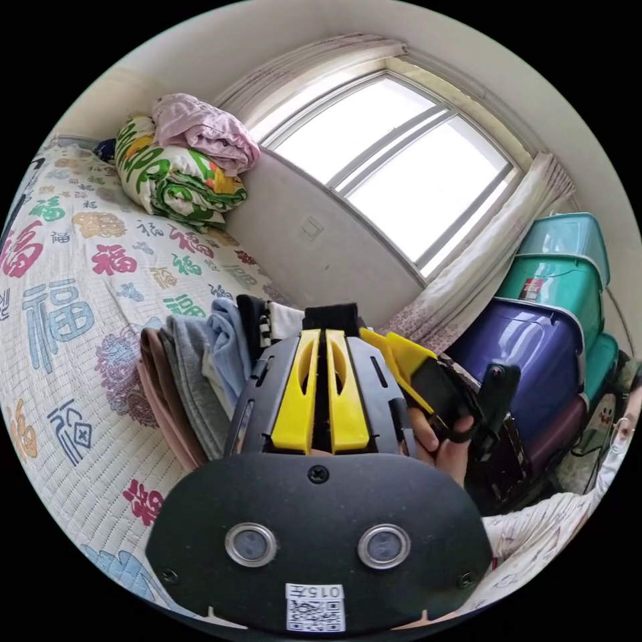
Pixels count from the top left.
camera to pixel (268, 206) distance pls
approximately 1.127 m
camera to pixel (314, 241) distance pls
approximately 1.158 m
camera to pixel (445, 279) distance pls
approximately 0.941 m
camera to pixel (407, 297) distance pls
approximately 1.173 m
camera to pixel (320, 301) distance pls
approximately 1.267 m
camera to pixel (408, 228) distance pls
approximately 1.320 m
What's the depth of pixel (391, 215) in this frame?
approximately 1.312 m
